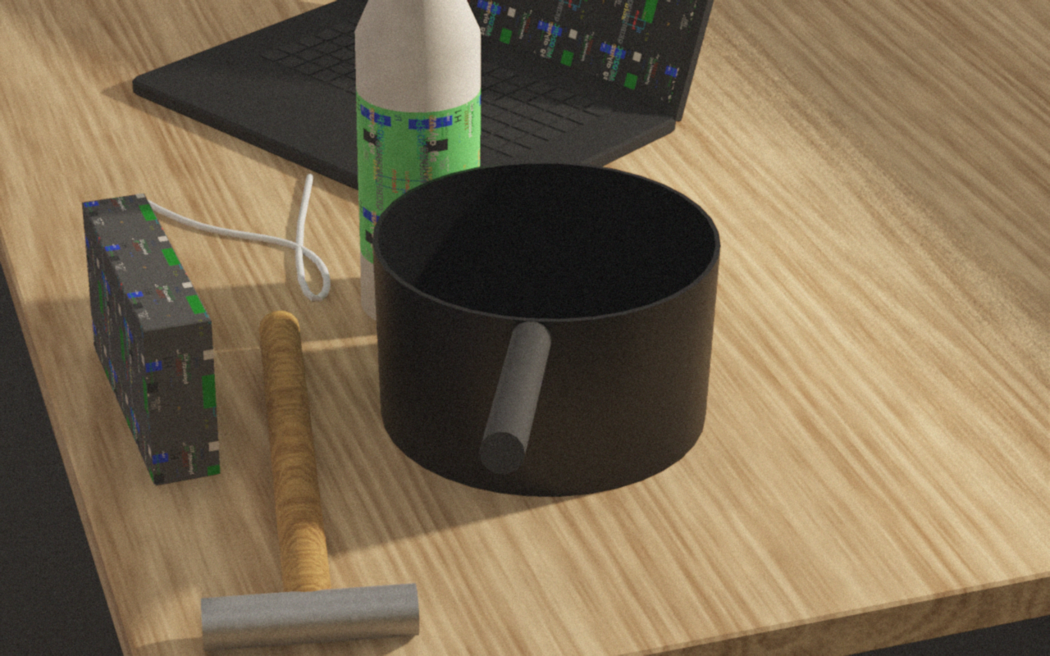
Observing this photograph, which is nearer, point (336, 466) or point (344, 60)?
point (336, 466)

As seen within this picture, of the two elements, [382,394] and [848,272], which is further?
[848,272]

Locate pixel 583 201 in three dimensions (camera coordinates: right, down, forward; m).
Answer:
(0.036, -0.078, 1.506)

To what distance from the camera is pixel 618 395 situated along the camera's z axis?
136.1cm

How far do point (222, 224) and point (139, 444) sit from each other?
29.4 centimetres

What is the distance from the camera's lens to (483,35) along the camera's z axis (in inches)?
75.39

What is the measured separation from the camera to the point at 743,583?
1.315 m

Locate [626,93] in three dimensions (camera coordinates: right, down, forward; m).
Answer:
(0.075, -0.174, 1.832)

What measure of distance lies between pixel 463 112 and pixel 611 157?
28.9 centimetres

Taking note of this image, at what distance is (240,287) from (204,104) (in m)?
0.265

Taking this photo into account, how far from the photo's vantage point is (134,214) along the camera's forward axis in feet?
4.793

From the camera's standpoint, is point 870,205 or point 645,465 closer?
point 645,465

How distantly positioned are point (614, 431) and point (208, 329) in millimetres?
232

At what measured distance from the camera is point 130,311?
1.368m

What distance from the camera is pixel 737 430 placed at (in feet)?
4.759

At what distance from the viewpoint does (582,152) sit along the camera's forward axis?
5.745 ft

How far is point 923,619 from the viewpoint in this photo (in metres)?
1.313
